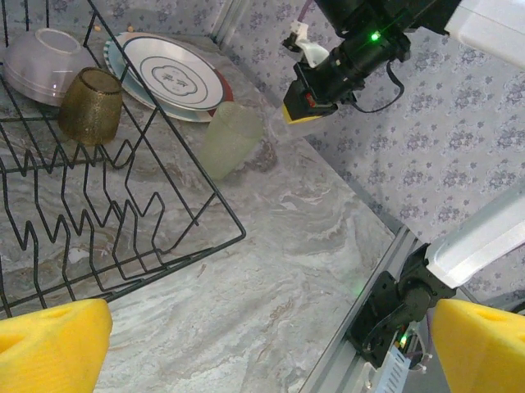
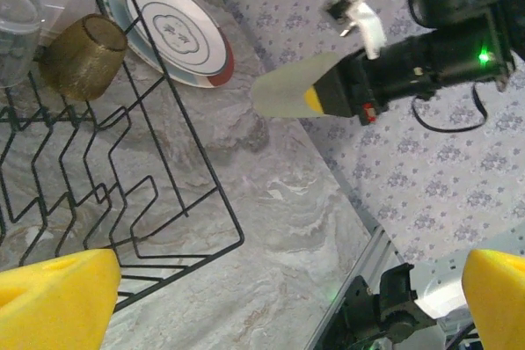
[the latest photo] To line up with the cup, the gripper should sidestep left.
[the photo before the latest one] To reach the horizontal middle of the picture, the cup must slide right.
